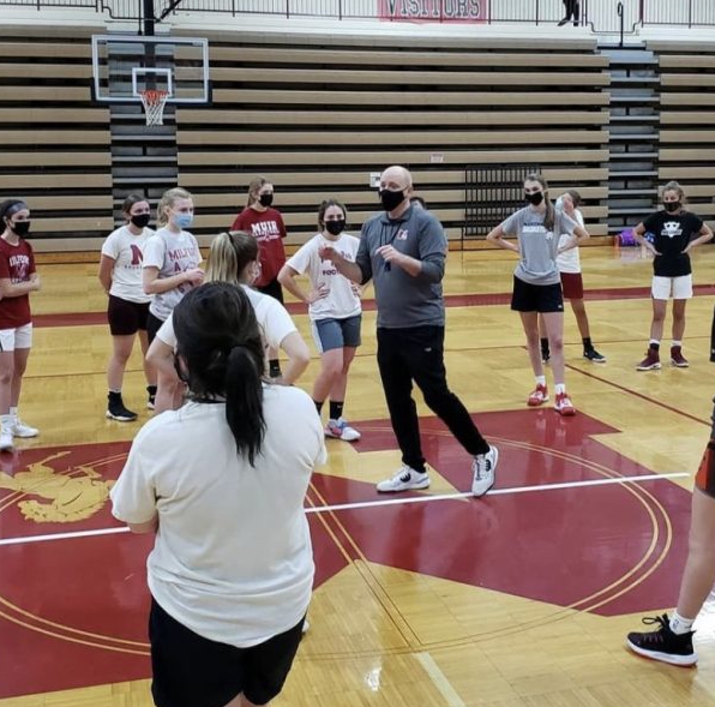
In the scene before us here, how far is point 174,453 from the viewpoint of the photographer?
7.60 feet

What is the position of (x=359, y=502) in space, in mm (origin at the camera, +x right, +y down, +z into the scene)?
(13, 896, 6057)

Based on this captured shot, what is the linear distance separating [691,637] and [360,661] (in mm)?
1351

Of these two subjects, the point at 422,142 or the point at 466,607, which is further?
the point at 422,142

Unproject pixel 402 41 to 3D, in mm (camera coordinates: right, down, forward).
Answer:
(994, -6896, 21732)

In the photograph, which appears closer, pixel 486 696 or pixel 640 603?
pixel 486 696

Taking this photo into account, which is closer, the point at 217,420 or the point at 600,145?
the point at 217,420

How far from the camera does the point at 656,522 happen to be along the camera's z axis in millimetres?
5622

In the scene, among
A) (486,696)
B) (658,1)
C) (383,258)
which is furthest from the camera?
(658,1)

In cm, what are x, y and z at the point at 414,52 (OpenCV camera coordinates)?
(127, -671, 2190)

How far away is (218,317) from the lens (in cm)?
235

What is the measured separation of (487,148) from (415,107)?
1913 millimetres

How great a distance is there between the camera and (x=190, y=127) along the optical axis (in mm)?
20919

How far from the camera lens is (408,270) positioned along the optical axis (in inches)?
213

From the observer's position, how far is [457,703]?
3.78 m

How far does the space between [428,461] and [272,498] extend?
15.0 ft

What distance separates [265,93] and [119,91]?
3.40 m

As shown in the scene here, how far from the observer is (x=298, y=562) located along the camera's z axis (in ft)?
8.20

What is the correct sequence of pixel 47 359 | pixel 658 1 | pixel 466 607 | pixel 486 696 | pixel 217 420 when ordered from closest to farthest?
pixel 217 420 < pixel 486 696 < pixel 466 607 < pixel 47 359 < pixel 658 1

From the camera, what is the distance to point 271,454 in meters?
2.36

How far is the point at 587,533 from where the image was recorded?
549 cm

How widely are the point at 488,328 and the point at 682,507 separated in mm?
6188

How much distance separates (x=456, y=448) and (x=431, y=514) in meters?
1.39
